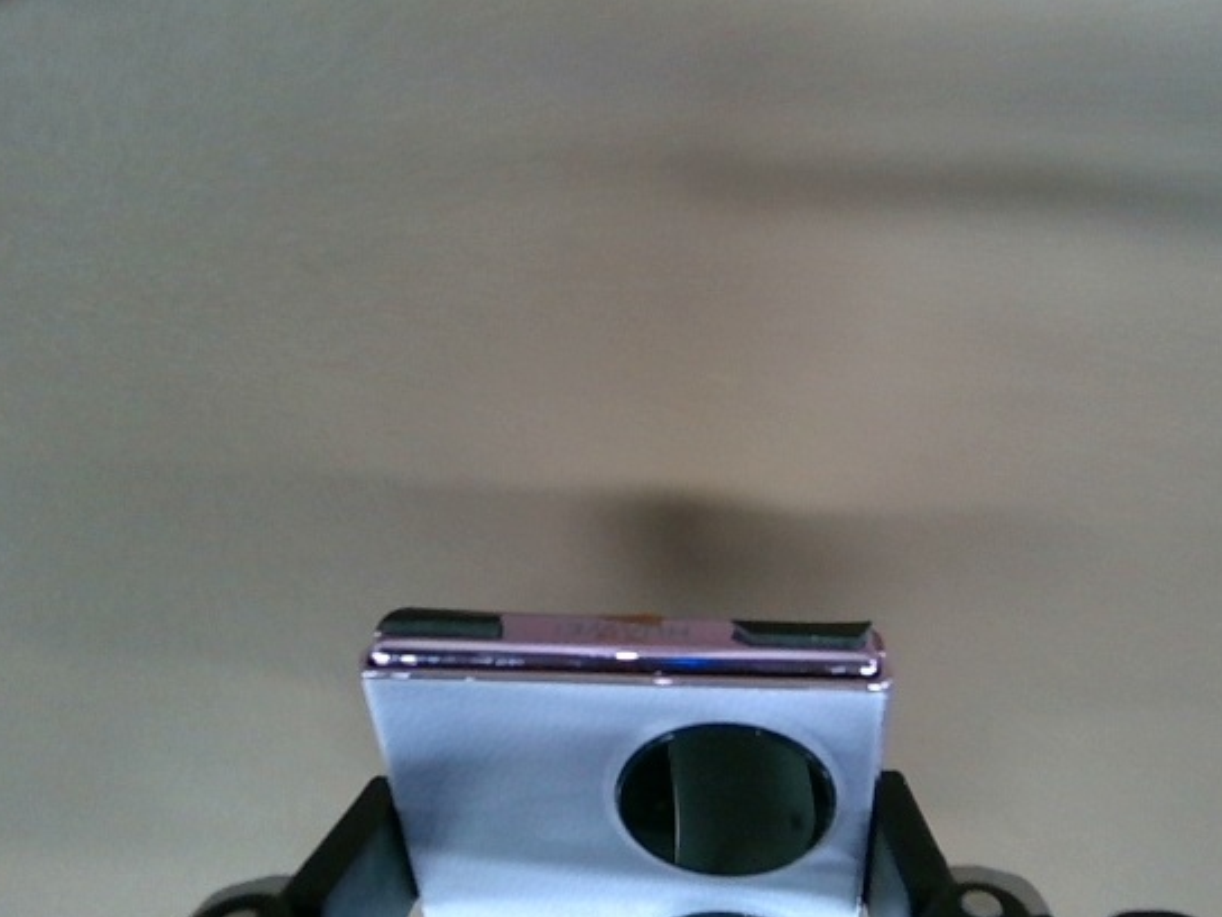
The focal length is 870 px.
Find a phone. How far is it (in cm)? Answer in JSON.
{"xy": [635, 792], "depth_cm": 12.7}
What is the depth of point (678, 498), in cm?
16.2
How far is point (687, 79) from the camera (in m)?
0.12
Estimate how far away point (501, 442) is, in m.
0.16
